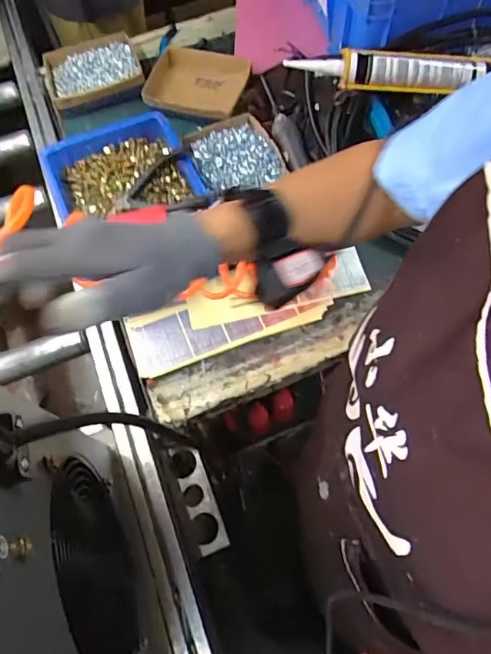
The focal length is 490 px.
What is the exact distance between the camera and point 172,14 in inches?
68.27

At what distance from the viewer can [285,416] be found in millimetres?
1037

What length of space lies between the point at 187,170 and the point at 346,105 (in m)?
0.271

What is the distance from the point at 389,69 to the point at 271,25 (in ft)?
1.428

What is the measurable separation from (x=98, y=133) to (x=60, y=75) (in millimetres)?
271

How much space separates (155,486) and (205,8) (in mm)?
1773

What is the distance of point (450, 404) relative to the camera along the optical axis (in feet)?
0.802

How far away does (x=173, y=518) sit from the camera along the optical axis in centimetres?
66.5

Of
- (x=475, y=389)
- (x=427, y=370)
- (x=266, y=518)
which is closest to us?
(x=475, y=389)

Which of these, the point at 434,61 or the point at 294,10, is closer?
the point at 434,61

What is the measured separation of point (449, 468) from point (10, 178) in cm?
104.1

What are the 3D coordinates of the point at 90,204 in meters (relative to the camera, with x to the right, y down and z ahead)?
(-0.241, -0.192, 0.755)

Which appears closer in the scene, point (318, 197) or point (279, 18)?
point (318, 197)

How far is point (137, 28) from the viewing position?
3.420 feet

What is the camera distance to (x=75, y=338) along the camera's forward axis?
2.562 ft

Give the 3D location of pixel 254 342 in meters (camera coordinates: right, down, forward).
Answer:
(0.013, 0.022, 0.708)

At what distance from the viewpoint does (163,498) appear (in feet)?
2.160

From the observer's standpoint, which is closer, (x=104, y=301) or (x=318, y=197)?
(x=104, y=301)

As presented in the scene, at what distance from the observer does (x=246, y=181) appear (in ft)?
2.563

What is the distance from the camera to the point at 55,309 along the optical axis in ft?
0.952

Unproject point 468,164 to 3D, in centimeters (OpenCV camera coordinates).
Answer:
(13.9, -10.2, 29.9)

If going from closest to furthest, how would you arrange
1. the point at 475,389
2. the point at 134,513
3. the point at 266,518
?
the point at 475,389 → the point at 134,513 → the point at 266,518

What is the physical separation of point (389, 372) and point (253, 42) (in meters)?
0.990
